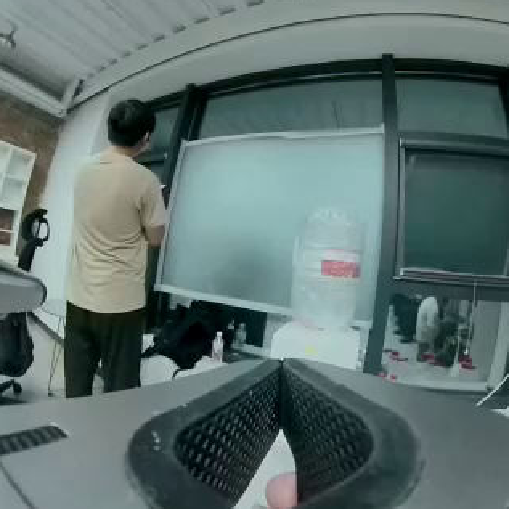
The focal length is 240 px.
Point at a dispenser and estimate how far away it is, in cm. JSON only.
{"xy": [325, 341], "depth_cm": 77.5}
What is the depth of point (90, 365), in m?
0.880
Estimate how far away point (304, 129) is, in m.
1.660
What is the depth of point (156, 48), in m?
1.801
